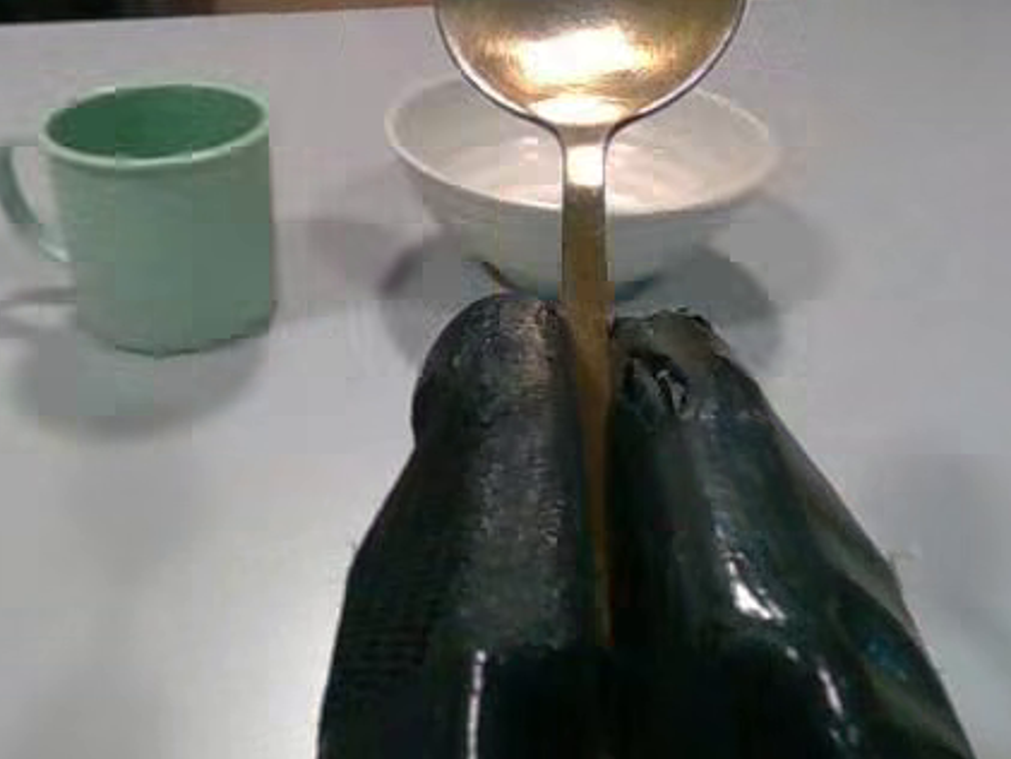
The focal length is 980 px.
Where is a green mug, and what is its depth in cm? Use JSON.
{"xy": [166, 212], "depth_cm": 33.6}
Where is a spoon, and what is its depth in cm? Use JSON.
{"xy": [589, 1], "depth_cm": 13.3}
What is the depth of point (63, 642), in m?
0.26
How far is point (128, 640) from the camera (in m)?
0.26
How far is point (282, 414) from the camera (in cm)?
34.5
